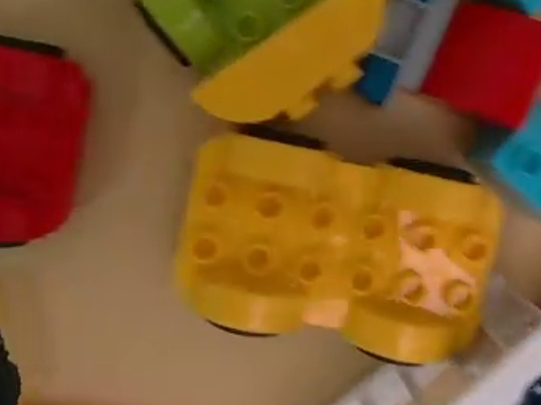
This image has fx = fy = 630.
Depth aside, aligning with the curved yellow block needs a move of 0.6 cm left and 1.7 cm up.
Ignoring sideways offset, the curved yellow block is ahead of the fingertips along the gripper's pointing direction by 10.1 cm.
